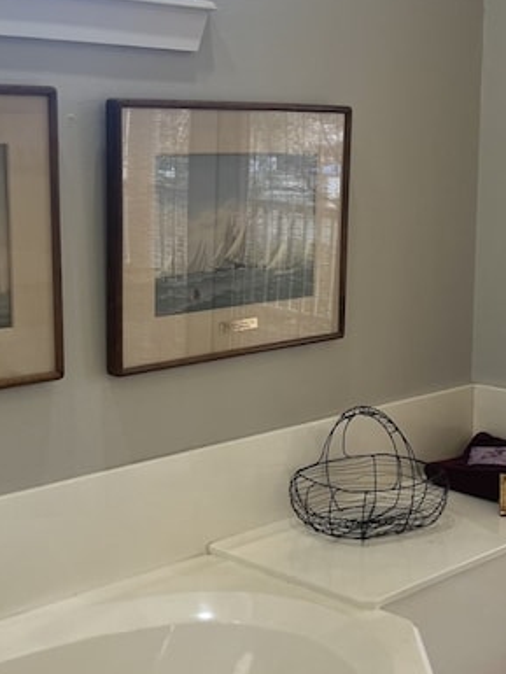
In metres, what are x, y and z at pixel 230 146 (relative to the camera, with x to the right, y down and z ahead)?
(-0.05, -0.43, 2.50)

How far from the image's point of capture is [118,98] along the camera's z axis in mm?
2262

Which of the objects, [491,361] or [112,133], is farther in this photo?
[491,361]

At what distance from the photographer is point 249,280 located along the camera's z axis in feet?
8.55

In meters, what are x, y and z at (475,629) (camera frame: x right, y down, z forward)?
(0.51, 0.67, 2.60)

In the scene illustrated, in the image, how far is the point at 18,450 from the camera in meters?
2.22

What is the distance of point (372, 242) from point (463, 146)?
466mm

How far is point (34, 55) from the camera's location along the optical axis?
213cm

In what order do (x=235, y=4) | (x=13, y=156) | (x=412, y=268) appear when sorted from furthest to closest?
(x=412, y=268) > (x=235, y=4) > (x=13, y=156)

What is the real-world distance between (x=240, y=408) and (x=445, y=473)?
66cm

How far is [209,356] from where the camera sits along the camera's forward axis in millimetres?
2537

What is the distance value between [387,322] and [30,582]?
124 centimetres

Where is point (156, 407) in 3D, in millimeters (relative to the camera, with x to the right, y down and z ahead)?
(-214, 155, 2467)

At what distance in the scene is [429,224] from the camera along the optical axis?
3.11m

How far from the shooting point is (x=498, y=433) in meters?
3.28

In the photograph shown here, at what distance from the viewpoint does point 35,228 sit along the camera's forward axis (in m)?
2.16

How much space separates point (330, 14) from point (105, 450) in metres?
1.20

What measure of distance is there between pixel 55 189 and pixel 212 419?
707 millimetres

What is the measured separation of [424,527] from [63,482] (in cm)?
93

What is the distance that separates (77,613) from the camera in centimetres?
223

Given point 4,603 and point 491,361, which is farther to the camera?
point 491,361

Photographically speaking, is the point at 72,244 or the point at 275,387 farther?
the point at 275,387

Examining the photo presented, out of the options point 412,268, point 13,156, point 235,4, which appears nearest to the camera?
point 13,156
